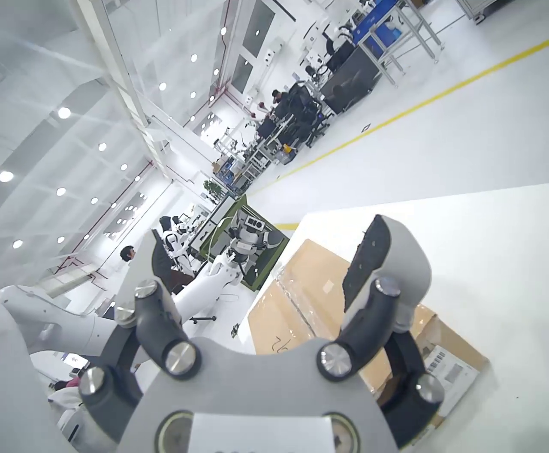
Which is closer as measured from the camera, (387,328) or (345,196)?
(387,328)

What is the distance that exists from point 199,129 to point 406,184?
6179mm

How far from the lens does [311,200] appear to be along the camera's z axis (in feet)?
8.49

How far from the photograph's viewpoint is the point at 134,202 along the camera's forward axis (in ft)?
20.29

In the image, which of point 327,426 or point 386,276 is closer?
point 327,426

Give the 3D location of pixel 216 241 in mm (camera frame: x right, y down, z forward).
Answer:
(-506, 245, 1990)

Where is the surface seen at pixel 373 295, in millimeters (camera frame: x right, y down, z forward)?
(36, 27, 68)

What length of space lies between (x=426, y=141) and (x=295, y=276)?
1783 mm

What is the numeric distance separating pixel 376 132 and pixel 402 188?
1.21m

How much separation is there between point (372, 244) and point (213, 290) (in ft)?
1.80

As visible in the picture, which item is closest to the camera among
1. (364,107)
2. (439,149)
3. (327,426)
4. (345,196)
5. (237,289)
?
(327,426)

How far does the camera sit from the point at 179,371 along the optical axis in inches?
1.99

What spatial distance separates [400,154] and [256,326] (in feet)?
6.27

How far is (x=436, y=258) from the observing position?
0.37m

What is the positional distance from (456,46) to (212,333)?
4181mm

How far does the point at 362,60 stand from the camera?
2775 millimetres

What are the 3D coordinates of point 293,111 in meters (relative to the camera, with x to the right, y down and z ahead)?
(0.459, -1.957, 3.805)

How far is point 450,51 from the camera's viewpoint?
6.640ft

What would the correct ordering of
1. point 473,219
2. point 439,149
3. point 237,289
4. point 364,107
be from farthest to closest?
1. point 364,107
2. point 237,289
3. point 439,149
4. point 473,219

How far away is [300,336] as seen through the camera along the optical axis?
12.57 inches

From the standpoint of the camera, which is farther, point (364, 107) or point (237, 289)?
point (364, 107)

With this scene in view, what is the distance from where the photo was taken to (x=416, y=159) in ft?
5.00

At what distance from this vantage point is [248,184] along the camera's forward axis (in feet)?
19.31
